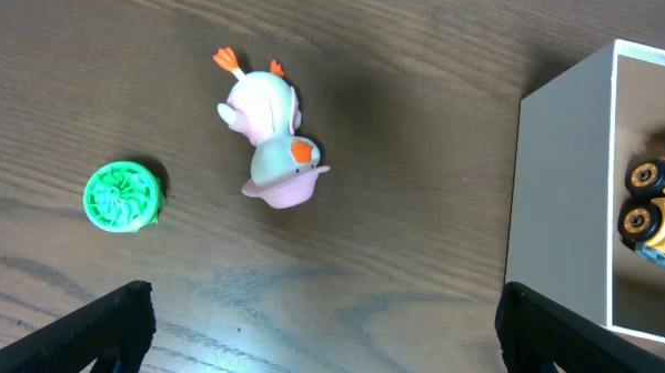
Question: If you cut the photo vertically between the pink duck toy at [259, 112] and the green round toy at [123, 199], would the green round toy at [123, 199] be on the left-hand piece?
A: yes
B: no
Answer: A

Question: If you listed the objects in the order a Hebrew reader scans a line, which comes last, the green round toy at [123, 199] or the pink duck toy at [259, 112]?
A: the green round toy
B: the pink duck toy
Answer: A

